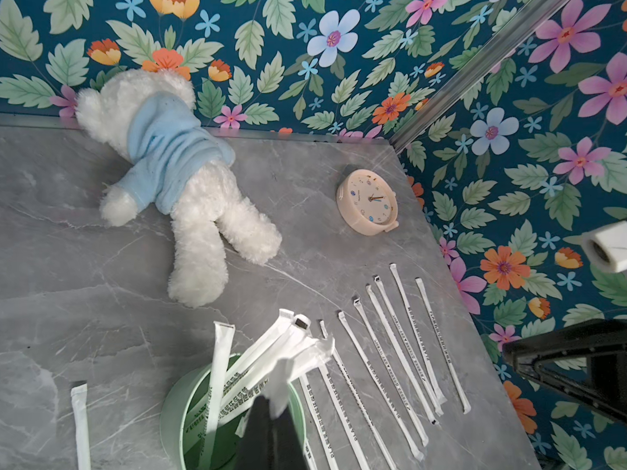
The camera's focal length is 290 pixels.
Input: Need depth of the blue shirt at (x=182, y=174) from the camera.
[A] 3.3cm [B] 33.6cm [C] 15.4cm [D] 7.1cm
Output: [B]
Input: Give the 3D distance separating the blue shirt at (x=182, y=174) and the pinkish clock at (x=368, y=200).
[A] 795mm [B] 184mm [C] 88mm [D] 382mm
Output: [D]
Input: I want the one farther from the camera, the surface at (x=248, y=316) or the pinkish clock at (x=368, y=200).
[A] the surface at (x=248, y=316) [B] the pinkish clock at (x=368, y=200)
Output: [B]
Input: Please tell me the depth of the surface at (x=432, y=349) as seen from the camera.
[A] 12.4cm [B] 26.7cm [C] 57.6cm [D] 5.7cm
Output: [C]
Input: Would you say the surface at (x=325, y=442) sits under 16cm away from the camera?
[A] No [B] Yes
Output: [A]
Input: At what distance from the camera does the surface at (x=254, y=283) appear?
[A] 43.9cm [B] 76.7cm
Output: [A]
